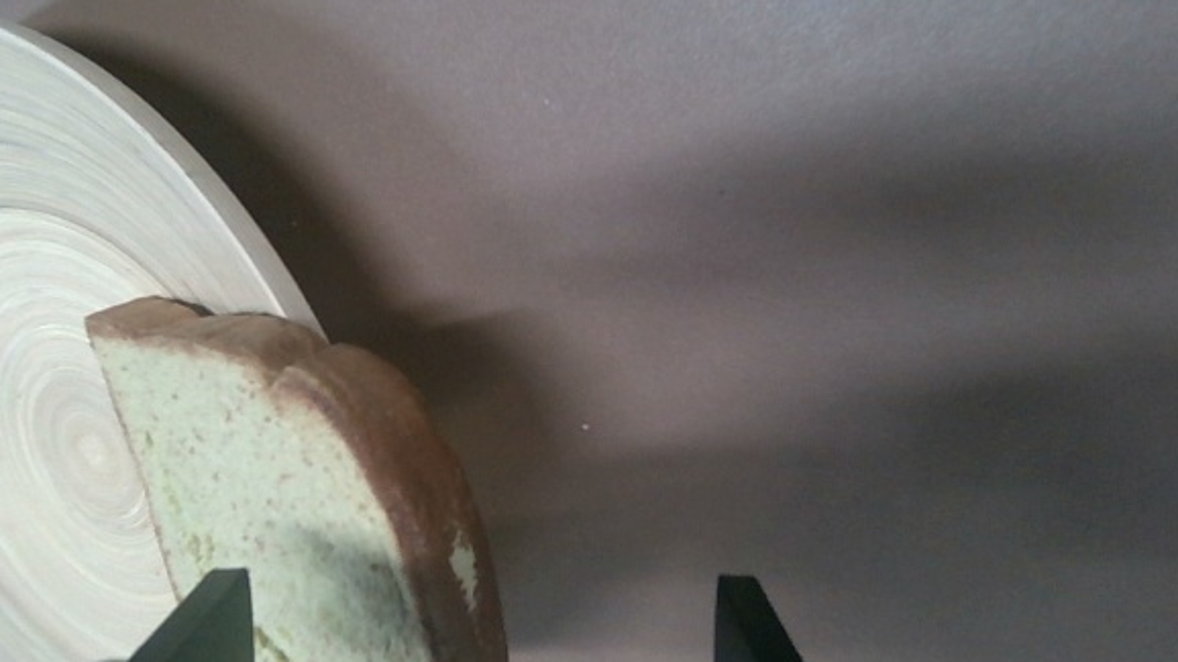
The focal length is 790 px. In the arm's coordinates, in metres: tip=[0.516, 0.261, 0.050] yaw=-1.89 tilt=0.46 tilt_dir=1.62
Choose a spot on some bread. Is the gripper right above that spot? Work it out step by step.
Bread: at (296, 463)
Spot straight below the gripper: (491, 595)
Offset right in the image ≈ -0.040 m
Offset up in the image ≈ 0.027 m
Image right, in the arm's axes = (cos(yaw), sin(yaw)) = (cos(-1.89), sin(-1.89)) = (-0.314, -0.949)
Image up, in the arm's axes = (-sin(yaw), cos(yaw)) = (0.949, -0.314)
Move = offset right × image right + offset up × image up = -0.040 × (-0.314, -0.949) + 0.027 × (0.949, -0.314) = (0.038, 0.029) m
New position = tip + move = (0.516, 0.261) + (0.038, 0.029) = (0.554, 0.290) m
Distance to move = √(0.038² + 0.029²) = 0.048 m
Lined up (within 0.02 m)? 0.048 ≥ 0.02, so no
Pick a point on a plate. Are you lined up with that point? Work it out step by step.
Plate: at (45, 202)
Spot straight below the gripper: (491, 595)
Offset right in the image ≈ -0.172 m
Offset up in the image ≈ 0.070 m
Image right, in the arm's axes = (cos(yaw), sin(yaw)) = (cos(-1.89), sin(-1.89)) = (-0.314, -0.949)
Image up, in the arm's axes = (-sin(yaw), cos(yaw)) = (0.949, -0.314)
Move = offset right × image right + offset up × image up = -0.172 × (-0.314, -0.949) + 0.070 × (0.949, -0.314) = (0.120, 0.141) m
New position = tip + move = (0.516, 0.261) + (0.120, 0.141) = (0.636, 0.402) m
Distance to move = √(0.120² + 0.141²) = 0.185 m
Lined up (within 0.02 m)? 0.185 ≥ 0.02, so no
